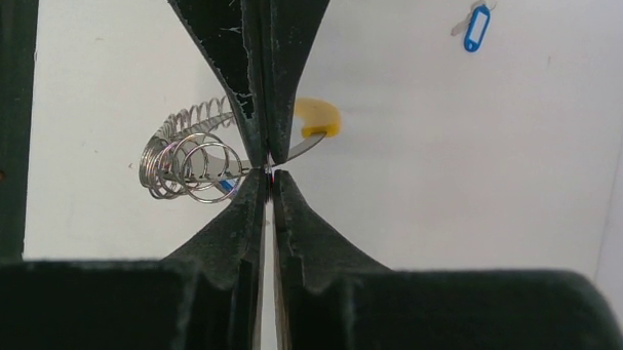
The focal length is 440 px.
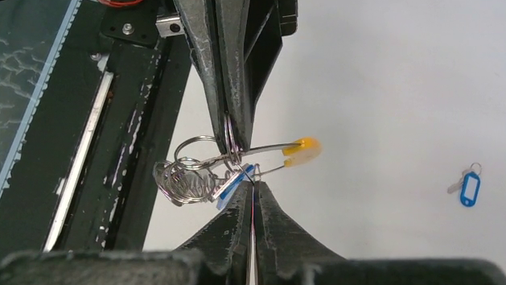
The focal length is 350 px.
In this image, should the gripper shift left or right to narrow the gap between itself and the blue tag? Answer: right
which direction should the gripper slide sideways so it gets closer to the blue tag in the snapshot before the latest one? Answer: right
